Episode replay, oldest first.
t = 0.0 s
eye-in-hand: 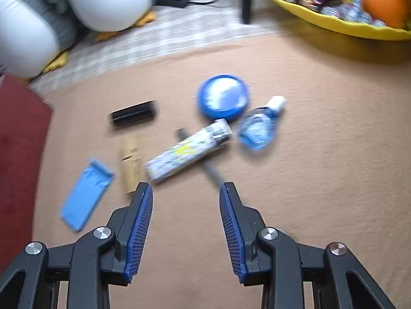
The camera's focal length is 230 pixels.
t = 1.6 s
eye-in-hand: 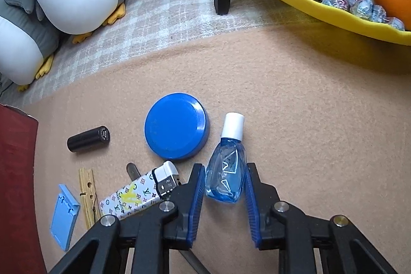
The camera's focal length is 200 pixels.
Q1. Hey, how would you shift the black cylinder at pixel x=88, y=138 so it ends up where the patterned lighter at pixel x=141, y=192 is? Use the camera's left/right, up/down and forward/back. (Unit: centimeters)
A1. right by 6.6 / down by 3.4 / back by 2.4

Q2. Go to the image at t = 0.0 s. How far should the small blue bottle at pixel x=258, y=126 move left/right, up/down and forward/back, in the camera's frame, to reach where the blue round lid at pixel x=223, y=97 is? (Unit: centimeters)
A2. left by 2.9 / up by 2.8 / forward by 2.3

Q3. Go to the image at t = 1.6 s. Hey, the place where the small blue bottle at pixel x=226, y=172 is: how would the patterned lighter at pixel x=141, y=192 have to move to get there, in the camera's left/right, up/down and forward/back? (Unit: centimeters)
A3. right by 6.1 / up by 2.1 / back by 0.8

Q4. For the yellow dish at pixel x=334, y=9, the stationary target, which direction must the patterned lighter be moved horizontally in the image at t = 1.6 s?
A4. right

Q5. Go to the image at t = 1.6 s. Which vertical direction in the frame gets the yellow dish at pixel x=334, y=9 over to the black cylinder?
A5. down

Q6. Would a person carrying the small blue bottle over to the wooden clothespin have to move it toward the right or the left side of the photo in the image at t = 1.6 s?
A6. left

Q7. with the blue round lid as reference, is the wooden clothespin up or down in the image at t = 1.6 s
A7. down

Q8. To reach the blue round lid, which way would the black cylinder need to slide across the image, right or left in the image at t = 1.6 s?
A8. right

